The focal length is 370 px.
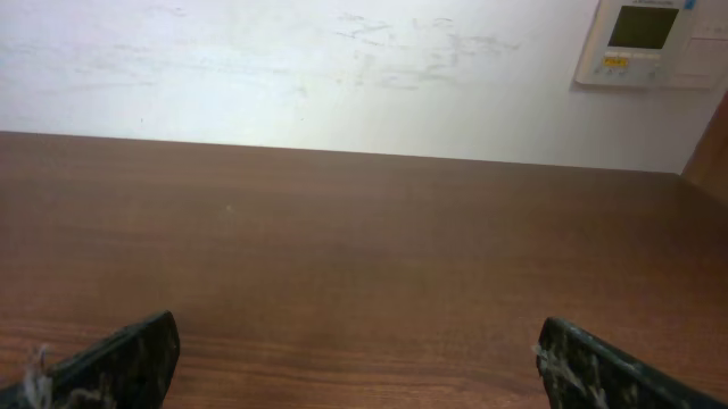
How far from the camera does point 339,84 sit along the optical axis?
569mm

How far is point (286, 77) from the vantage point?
563 millimetres

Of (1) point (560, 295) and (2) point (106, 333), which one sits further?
(1) point (560, 295)

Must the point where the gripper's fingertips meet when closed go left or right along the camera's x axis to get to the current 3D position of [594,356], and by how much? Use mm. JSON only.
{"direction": "right", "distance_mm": 47}

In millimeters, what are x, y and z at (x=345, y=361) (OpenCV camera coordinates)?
(-12, 121, 281)

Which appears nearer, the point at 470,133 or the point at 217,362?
the point at 217,362

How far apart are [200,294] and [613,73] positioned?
63.1cm

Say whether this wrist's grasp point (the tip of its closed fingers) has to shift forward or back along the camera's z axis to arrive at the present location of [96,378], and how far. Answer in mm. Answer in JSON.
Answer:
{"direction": "back", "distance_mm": 28}

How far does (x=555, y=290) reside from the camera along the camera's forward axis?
0.366 metres

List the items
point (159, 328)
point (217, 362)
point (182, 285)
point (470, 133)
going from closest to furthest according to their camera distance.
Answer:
point (159, 328)
point (217, 362)
point (182, 285)
point (470, 133)

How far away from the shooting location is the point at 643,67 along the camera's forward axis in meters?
0.544

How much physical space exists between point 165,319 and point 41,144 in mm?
679

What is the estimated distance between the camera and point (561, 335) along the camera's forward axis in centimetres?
8.5

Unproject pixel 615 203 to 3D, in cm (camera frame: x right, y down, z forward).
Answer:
(37.3, 0.1, 53.5)

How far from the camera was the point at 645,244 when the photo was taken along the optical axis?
446 millimetres

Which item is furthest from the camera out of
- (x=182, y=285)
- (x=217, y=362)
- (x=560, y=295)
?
(x=560, y=295)

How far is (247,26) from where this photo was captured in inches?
20.75

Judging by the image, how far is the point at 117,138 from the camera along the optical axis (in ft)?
2.020

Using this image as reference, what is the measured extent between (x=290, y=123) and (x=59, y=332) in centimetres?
40.9

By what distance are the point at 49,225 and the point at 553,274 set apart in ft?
1.800

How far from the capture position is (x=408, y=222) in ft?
1.497

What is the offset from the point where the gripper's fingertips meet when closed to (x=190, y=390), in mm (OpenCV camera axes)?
(-117, 95, 158)

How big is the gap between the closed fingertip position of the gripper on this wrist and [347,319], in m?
0.232

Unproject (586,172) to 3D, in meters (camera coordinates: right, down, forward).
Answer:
(0.386, -0.053, 0.627)

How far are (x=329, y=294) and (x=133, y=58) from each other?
481mm

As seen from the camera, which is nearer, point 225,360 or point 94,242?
point 225,360

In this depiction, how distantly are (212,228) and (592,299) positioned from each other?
0.404m
